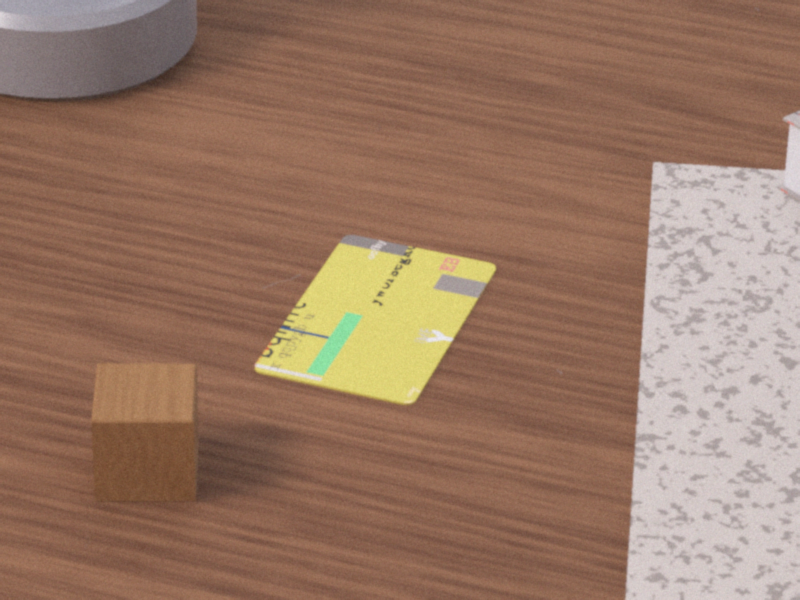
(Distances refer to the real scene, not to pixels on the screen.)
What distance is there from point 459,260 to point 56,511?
0.18 m

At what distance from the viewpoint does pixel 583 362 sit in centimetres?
105.4

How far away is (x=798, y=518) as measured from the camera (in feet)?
3.23

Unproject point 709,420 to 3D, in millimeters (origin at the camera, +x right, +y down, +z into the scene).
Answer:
(96, 37, 1024)

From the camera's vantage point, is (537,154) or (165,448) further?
(537,154)

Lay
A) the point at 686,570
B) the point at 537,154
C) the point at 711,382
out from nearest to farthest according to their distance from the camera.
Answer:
the point at 686,570
the point at 711,382
the point at 537,154

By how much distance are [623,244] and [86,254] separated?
18.0 cm

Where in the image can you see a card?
(376, 319)

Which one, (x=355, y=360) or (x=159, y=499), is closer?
(x=159, y=499)

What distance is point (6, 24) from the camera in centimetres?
116.7

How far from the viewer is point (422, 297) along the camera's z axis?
1082 mm

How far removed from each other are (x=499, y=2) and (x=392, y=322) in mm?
223

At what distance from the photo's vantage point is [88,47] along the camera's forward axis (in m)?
1.17

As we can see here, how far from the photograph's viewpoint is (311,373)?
3.428 ft

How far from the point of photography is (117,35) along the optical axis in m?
1.17

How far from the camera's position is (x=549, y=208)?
1.13m

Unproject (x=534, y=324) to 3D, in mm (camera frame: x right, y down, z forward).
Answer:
(44, 8, 1071)

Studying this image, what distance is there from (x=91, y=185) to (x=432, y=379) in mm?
163
